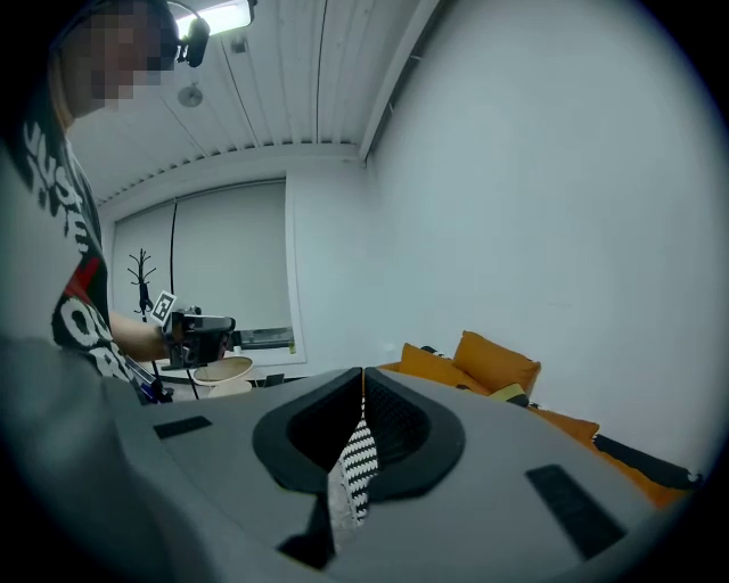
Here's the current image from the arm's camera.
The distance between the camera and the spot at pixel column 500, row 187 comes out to 0.53 m.
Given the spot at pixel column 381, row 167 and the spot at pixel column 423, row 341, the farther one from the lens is the spot at pixel column 381, row 167.
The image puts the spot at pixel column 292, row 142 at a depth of 1.57 m.
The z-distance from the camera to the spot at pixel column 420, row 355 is 0.92 m.
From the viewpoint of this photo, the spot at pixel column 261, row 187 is 1.75 m away.
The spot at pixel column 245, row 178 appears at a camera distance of 1.63 m.
